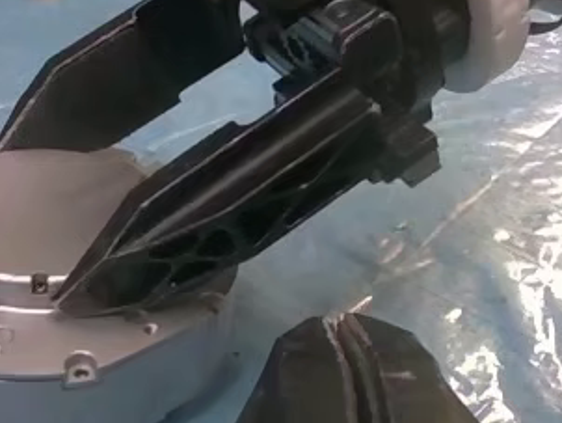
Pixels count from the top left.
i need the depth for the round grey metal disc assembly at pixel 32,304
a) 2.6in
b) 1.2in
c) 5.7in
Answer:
c)
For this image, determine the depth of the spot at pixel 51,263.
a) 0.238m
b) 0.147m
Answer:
b)
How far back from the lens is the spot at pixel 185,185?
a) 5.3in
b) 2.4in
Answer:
a)
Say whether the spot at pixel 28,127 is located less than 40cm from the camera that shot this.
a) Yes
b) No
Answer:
a)
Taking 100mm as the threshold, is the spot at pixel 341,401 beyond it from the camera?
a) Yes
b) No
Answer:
b)
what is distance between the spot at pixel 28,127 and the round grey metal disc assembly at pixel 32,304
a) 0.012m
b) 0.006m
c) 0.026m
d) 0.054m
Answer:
d)
